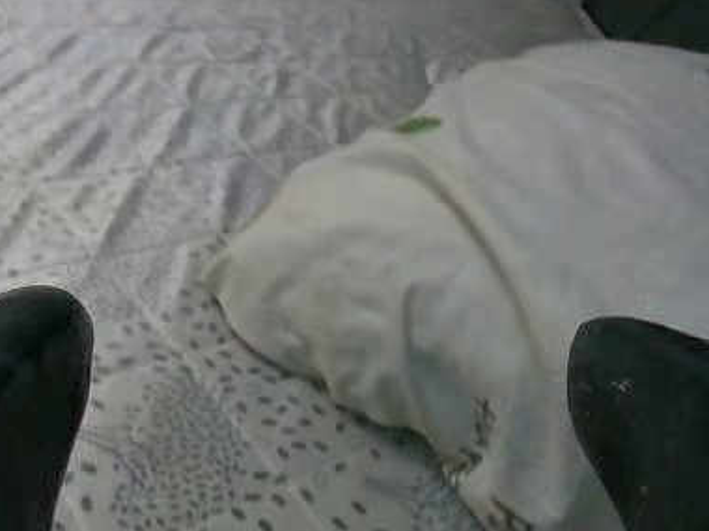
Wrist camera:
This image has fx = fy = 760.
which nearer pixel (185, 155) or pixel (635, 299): pixel (635, 299)
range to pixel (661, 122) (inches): 18.5
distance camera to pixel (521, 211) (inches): 15.3
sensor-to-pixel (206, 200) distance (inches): 22.6
